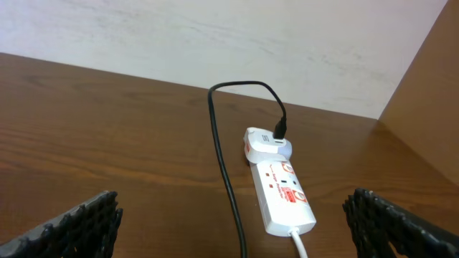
<question>Find the left/right offset of the white power strip near <289, 219> relative to the tips of the gripper.
A. left by 7.4cm B. right by 7.4cm</question>
<answer>B</answer>
<question>What advance is still needed to bring the fingertips level with the white power strip near <289, 219>?
A. 6.6cm B. 9.6cm C. 13.9cm</question>
<answer>C</answer>
<question>vertical offset of the white power strip near <289, 219> from the tool axis in the gripper's own frame?
A. down by 14.7cm B. up by 14.7cm</question>
<answer>A</answer>
